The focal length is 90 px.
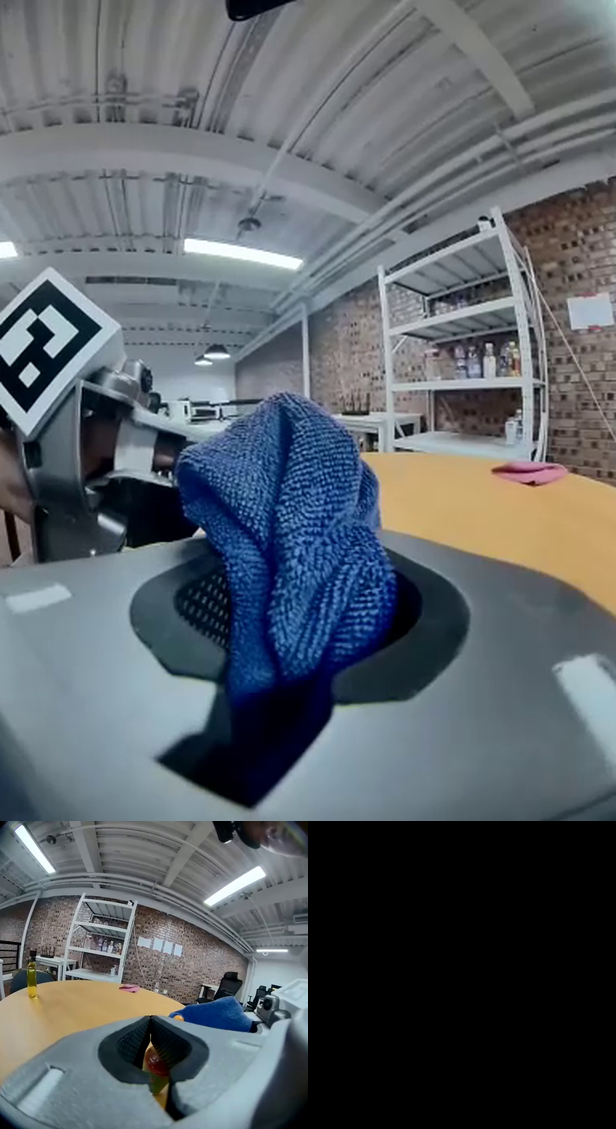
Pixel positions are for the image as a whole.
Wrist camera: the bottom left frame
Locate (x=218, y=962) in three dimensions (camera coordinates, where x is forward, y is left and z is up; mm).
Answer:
(2783, -2258, 440)

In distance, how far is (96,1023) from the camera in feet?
0.856

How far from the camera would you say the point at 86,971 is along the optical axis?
5.133 feet

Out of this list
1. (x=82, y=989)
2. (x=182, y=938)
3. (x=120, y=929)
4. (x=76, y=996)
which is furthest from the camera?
(x=182, y=938)

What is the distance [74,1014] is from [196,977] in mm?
2806

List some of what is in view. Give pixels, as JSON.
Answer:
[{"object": "small orange-capped bottle", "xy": [155, 1066]}]

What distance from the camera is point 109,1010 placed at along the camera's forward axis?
0.372 metres

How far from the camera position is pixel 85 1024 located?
0.779 feet

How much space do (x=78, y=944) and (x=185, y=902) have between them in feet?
8.808

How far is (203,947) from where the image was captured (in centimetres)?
251.2

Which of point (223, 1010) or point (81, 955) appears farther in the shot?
point (81, 955)

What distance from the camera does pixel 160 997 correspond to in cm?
71.4

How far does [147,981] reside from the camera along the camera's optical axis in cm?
219.0

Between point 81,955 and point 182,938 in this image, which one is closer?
point 81,955

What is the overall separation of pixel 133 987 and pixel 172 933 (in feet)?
6.348

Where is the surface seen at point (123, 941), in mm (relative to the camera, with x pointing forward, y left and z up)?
(1905, 684, 770)

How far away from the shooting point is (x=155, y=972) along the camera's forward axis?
7.242 ft

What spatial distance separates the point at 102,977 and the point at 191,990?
2407mm
